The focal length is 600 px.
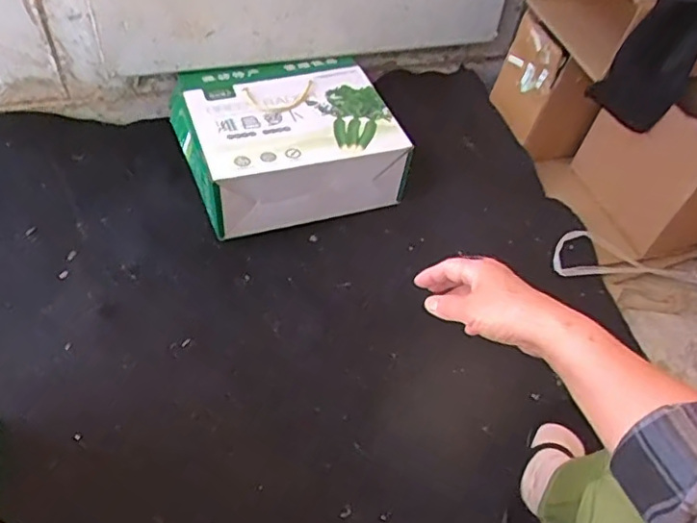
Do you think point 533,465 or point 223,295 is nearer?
point 533,465

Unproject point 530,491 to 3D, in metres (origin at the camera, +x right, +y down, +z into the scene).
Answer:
(0.229, 0.290, 0.751)

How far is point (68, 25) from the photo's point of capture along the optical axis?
1050mm

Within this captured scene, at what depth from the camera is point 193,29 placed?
1.090m

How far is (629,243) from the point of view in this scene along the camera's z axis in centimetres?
114.4

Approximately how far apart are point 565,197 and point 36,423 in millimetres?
986

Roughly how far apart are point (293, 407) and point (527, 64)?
0.802 meters

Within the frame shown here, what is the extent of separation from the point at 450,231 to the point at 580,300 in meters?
0.260

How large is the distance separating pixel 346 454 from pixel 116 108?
0.837m

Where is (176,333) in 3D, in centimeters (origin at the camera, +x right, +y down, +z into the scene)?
(-27.9, 11.6, 96.9)

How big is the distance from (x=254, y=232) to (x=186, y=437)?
0.379 metres

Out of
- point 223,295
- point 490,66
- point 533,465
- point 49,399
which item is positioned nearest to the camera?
point 533,465

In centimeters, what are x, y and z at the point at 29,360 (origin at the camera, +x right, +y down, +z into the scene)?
(-48.8, 15.1, 91.5)

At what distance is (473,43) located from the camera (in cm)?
141.1

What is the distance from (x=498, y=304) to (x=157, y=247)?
0.740m

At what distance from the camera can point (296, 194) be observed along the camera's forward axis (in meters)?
1.052

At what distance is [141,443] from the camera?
2.780 ft

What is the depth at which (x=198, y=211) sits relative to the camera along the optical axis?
1.077m

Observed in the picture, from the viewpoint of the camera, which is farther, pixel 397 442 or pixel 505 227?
pixel 505 227

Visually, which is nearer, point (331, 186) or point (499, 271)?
point (499, 271)

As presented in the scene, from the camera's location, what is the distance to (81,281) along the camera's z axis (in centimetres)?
102.0

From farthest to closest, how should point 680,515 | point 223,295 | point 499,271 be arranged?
point 223,295, point 499,271, point 680,515

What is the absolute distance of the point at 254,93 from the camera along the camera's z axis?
113.0cm
